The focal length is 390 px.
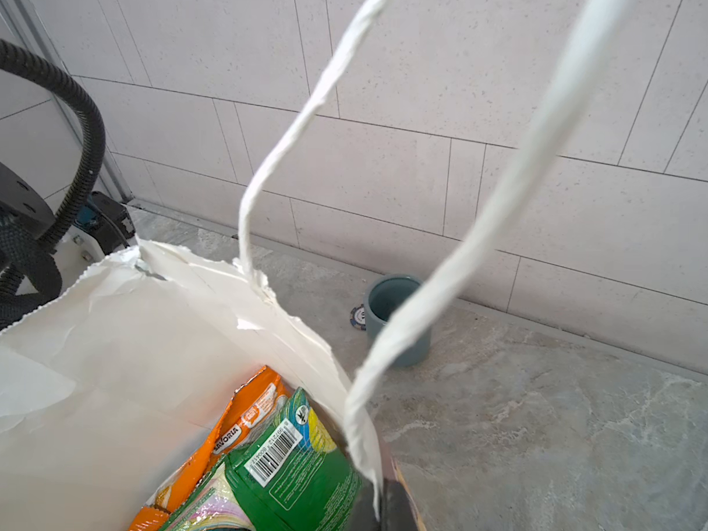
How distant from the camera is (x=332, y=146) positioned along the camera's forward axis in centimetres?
50.5

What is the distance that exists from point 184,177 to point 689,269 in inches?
28.33

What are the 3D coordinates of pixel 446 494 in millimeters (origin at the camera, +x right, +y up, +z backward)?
(87, -199, -350)

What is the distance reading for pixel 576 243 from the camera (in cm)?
41.8

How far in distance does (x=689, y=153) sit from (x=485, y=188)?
0.180m

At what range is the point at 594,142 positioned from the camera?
0.353m

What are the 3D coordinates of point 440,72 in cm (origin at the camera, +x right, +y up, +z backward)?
(8.6, 17.6, -38.6)

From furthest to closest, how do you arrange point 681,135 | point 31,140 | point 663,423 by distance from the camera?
1. point 31,140
2. point 663,423
3. point 681,135

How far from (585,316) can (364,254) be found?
307 millimetres

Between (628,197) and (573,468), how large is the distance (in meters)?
0.249

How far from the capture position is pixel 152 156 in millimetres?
705

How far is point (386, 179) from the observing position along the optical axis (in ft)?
1.619

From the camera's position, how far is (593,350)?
1.440ft

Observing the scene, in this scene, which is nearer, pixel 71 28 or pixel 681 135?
pixel 681 135

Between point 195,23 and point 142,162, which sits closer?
point 195,23

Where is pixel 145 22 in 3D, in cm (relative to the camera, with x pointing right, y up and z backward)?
(-26.3, 29.0, -53.5)

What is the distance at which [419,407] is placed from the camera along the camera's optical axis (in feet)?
1.353

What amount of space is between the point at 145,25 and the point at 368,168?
0.336m

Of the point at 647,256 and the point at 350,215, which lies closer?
the point at 647,256

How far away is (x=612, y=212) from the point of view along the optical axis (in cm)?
38.1

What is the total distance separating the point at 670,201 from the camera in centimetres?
34.8

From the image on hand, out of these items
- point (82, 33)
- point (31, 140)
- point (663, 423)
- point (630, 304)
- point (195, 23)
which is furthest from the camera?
point (31, 140)

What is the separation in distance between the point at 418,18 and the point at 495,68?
8.4 centimetres
